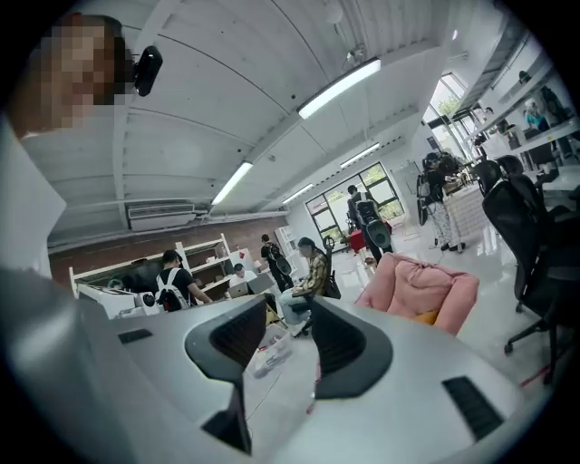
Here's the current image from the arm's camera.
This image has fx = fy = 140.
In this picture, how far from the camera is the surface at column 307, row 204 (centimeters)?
605.4
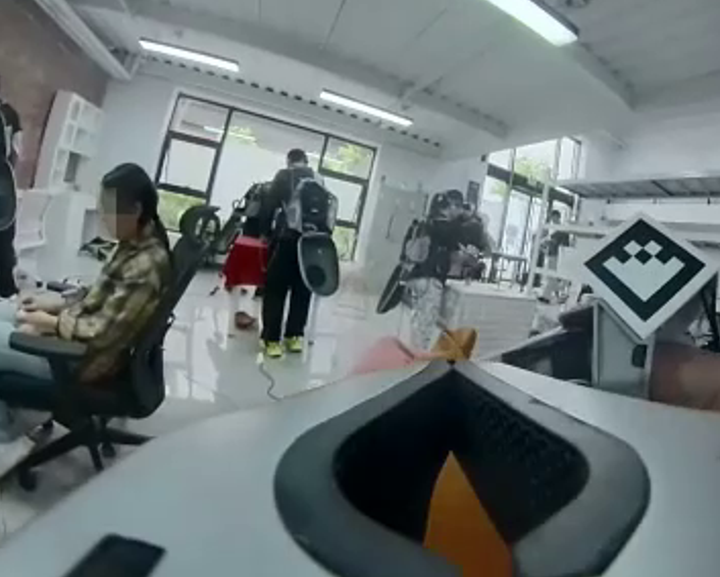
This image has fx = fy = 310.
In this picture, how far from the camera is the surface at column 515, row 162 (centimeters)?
451.4
